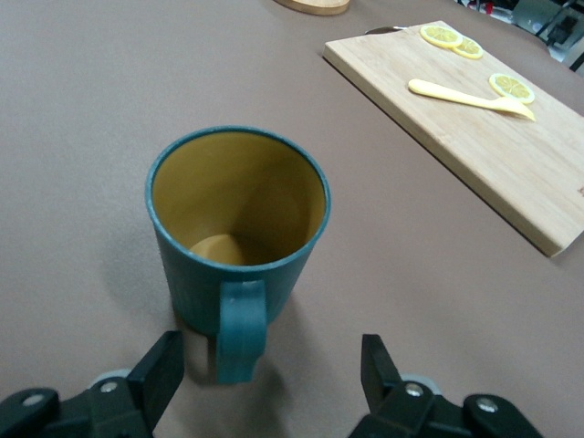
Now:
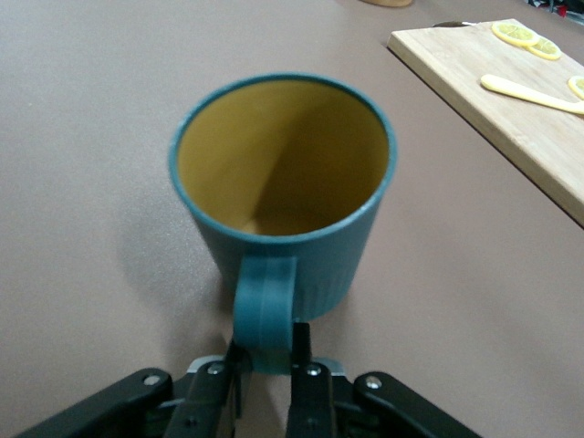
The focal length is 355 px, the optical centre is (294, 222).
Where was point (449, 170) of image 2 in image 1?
[381, 173]
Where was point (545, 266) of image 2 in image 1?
[466, 254]
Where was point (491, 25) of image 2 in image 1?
[419, 28]
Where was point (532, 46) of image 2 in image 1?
[457, 47]
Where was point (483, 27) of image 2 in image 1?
[412, 31]
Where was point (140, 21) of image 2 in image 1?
[77, 50]
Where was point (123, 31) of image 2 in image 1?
[60, 62]
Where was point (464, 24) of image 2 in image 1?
[395, 28]
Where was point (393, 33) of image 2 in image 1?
[327, 44]
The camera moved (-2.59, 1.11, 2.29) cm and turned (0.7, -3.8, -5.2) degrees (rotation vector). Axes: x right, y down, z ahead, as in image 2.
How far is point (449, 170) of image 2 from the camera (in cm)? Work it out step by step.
Same point in image 1: (381, 173)
Lens distortion: small
Corrected for the turn = (381, 173) rotated by (-0.7, 3.8, 5.2) degrees = (410, 186)
Disparity in x = 410 − 449 = -39 px
Pixels from centre = 410 − 294 = 116 px
Depth = (focal length × move right − pixels from centre × move ahead) ÷ disparity = (355 × (-2.59) − 116 × 2.29) ÷ (-39) = (-919.45 − 265.64) ÷ (-39) = -1185.09 ÷ (-39) = 30.4 cm
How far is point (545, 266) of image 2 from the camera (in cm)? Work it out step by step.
Same point in image 1: (466, 254)
Lens distortion: small
Corrected for the turn = (466, 254) rotated by (-0.7, 3.8, 5.2) degrees = (492, 277)
Disparity in x = 492 − 545 = -53 px
Pixels from centre = 492 − 294 = 198 px
Depth = (focal length × move right − pixels from centre × move ahead) ÷ disparity = (355 × (-2.59) − 198 × 2.29) ÷ (-53) = (-919.45 − 453.42) ÷ (-53) = -1372.87 ÷ (-53) = 25.9 cm
